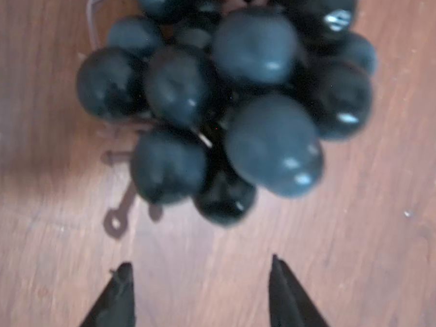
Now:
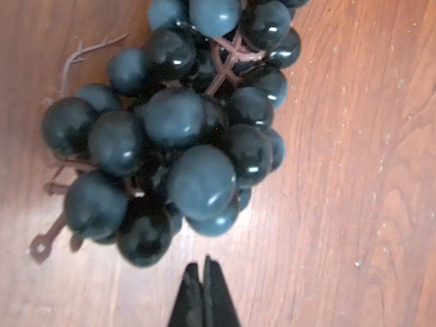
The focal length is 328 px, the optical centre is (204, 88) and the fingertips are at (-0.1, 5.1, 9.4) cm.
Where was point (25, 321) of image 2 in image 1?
[36, 239]
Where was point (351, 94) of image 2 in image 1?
[430, 13]
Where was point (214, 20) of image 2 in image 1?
out of view
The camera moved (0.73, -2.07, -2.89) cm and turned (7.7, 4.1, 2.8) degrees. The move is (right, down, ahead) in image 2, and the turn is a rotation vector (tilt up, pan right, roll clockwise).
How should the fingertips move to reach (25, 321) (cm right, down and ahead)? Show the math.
Match in image 1: (36, 239)
Lens distortion: small
With the camera's turn undone = (36, 239) rotated by (-7.7, -4.1, -2.8) degrees = (0, 314)
Shift in x = 0 − 25 = -25 px
Pixels from centre = 0 − 204 = -204 px
Depth = (focal length × move right − pixels from centre × move ahead) ÷ shift = (328 × 0.73 − (-204) × (-2.89)) ÷ (-25) = (239.44 − 589.56) ÷ (-25) = -350.12 ÷ (-25) = 14.0 cm
Right of the camera ≈ -7.7 cm
Down from the camera ≈ 9.3 cm
From the fingertips = (right, down, depth) − fingertips = (-7.7, 9.3, 14.0) − (-0.1, 5.1, 9.4) = (-7.6, 4.2, 4.6) cm
Is that point where the fingertips would close? no
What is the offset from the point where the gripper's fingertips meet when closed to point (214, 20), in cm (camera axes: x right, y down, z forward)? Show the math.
Match in image 1: out of view, so can't triangulate
Estimated depth ≈ 10.7 cm
Right of the camera = (x − centre x) × depth ÷ focal length = (214 − 204) × 10.7 ÷ 328 = 0.3 cm
Down from the camera = (y − centre y) × depth ÷ focal length = (20 − 88) × 10.7 ÷ 328 = -2.2 cm
From the fingertips = (right, down, depth) − fingertips = (0.3, -2.2, 10.7) − (-0.1, 5.1, 9.4) = (0.4, -7.3, 1.3) cm
Is that point where the fingertips would close? no
